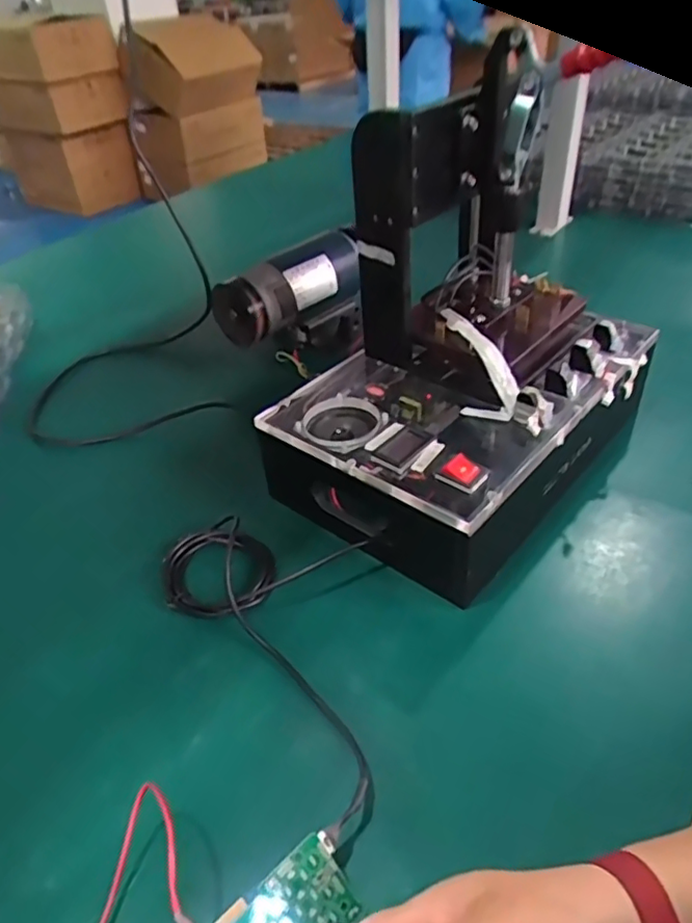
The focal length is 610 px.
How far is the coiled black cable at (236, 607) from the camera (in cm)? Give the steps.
Edge pixels: (326, 556), (341, 867)
Actual size ≈ 23.1 cm
Apparent size = √((341 - 326)² + (867 - 556)²) = 311 px
Distance from the camera = focal length · actual size / apparent size = 610 · 23.1 / 311 = 45.3 cm
